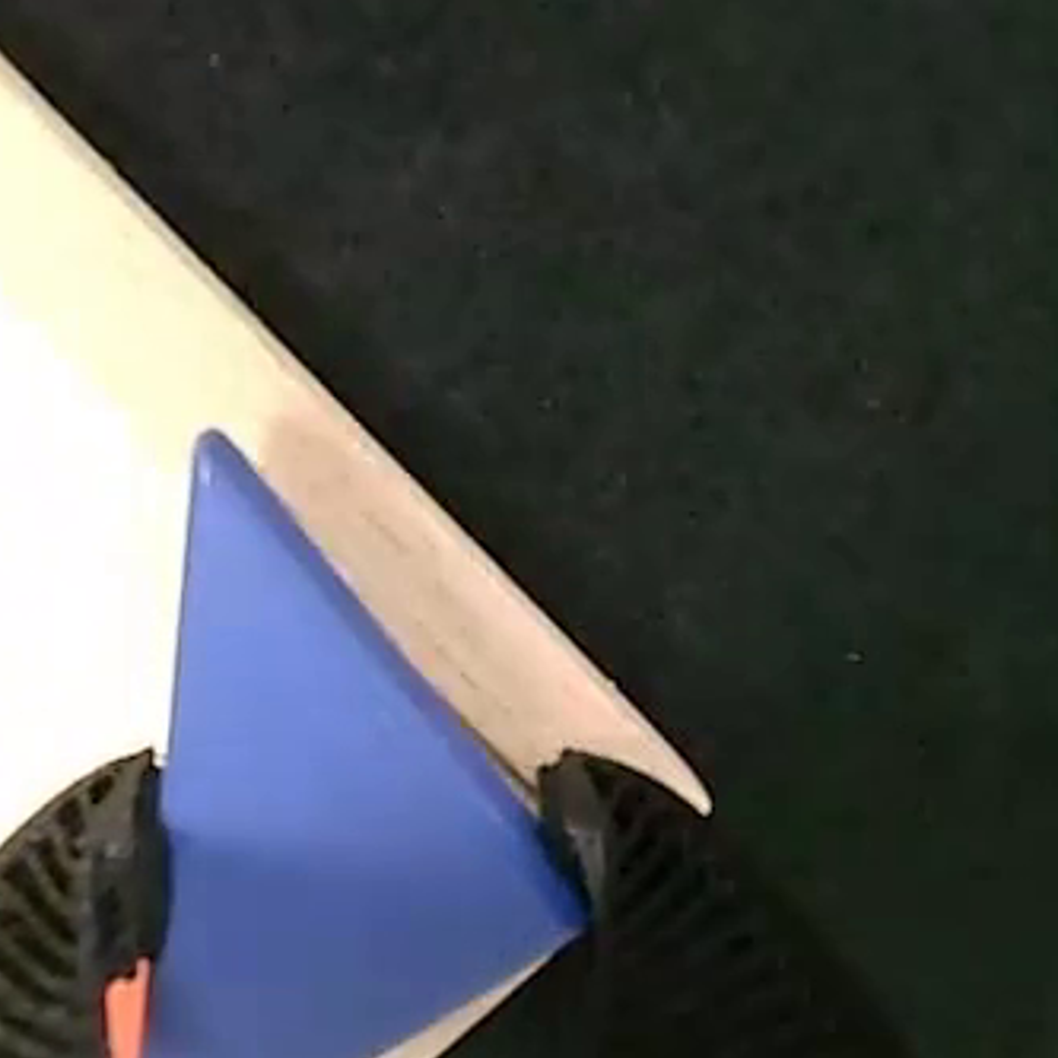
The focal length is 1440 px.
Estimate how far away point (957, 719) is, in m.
0.141
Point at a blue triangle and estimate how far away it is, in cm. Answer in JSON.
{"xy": [366, 878], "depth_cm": 12.3}
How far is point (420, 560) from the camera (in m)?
0.129
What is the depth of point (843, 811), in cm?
14.3
